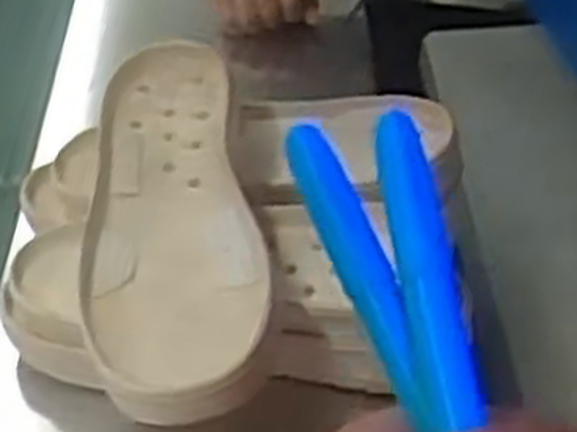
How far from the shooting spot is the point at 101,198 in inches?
25.06

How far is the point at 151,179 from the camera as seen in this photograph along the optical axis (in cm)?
65.1

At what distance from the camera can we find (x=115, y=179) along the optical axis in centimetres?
64.5

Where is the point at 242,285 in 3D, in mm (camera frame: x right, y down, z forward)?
(-22, 33, 586)

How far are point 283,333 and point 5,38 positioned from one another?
67.7 cm

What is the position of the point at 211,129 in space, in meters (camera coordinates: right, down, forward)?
(-0.042, -0.047, 0.664)

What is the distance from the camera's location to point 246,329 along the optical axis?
1.854 ft

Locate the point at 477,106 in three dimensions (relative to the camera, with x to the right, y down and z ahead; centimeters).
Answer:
(14.6, -8.5, 96.5)

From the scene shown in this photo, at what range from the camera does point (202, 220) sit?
627mm

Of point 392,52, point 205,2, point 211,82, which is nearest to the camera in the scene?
point 211,82

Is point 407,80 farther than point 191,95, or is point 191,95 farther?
point 407,80

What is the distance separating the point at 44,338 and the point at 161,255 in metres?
0.076

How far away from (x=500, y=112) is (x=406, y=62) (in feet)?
0.332

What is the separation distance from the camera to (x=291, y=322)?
2.001 ft

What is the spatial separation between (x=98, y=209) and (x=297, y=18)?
348mm

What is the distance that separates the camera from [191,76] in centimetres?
69.3

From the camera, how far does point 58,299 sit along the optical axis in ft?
2.010

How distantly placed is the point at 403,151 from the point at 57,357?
0.396 meters

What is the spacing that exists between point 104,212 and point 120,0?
33.8 centimetres

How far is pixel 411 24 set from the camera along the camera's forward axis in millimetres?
1095

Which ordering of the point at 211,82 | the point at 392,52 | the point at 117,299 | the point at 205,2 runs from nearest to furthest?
the point at 117,299, the point at 211,82, the point at 205,2, the point at 392,52

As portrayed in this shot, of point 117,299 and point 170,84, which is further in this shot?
point 170,84

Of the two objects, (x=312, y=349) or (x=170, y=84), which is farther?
(x=170, y=84)
